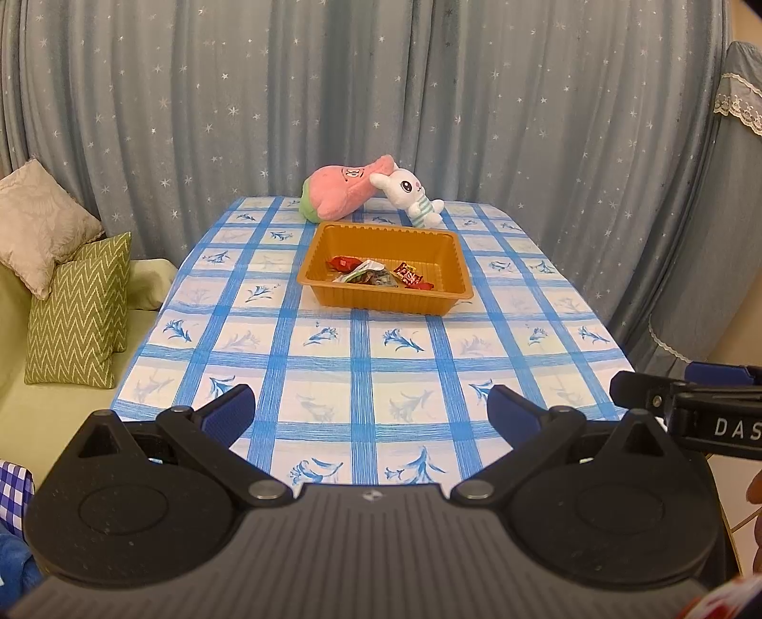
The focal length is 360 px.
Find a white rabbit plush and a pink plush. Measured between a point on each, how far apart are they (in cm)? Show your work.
White rabbit plush: pixel (403, 190), depth ≈ 76.5 cm
Pink plush: pixel (334, 192), depth ≈ 77.1 cm
Offset across the image ≈ 15.4 cm
Depth offset = 77.1 - 76.5 = 0.6 cm
Straight-line distance = √(offset across the image² + depth offset²) = √(15.4² + 0.6²) = 15.4 cm
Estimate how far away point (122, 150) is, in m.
0.90
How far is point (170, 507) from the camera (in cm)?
4.8
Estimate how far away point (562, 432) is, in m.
0.08
